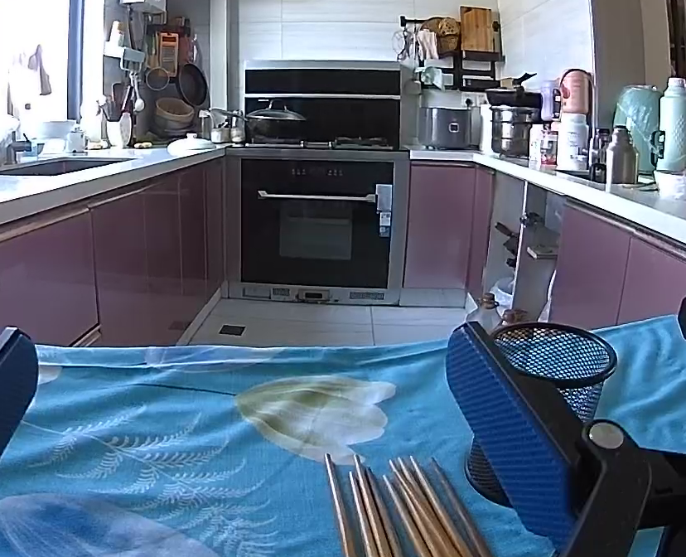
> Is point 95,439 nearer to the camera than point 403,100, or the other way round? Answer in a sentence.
Point 95,439 is in front.
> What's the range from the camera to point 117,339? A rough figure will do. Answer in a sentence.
The camera is 4 ft from point 117,339.
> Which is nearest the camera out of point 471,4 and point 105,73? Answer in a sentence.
That would be point 105,73.
